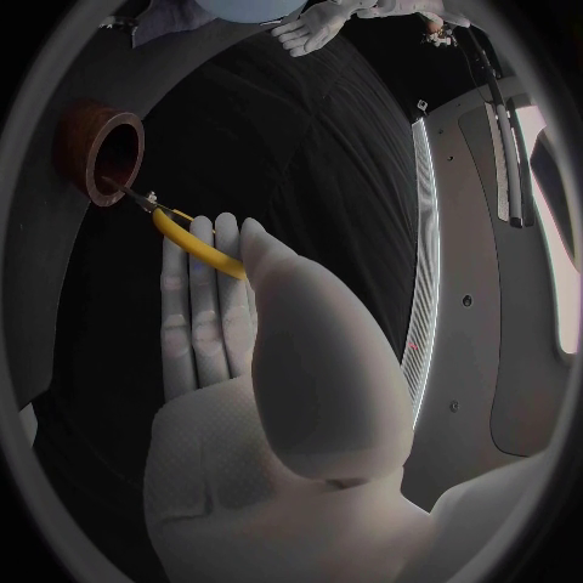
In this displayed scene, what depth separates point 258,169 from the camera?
59.2 centimetres

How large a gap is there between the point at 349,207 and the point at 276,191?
0.445 m

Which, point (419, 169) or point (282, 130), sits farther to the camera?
point (419, 169)

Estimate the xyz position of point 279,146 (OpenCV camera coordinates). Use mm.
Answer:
(-30, -527, 633)

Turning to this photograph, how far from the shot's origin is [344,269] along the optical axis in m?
0.807

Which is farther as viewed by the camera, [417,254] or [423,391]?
[417,254]

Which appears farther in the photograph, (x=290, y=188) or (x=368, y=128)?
(x=368, y=128)

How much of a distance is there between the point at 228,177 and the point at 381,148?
1314 millimetres

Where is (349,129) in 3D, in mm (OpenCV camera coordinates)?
(427, -883, 859)

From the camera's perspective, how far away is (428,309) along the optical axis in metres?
1.033

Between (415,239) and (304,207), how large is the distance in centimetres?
131.5

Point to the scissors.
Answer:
(185, 233)

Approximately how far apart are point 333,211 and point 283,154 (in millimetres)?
332

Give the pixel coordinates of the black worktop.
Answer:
(292,157)

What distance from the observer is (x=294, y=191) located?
2.197 feet

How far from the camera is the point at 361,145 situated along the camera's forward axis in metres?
0.914

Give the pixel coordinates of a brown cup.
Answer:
(77, 147)

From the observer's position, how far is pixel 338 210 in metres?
0.791

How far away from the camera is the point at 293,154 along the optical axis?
66.6 cm

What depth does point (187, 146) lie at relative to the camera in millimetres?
466

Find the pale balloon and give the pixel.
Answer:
(256,11)
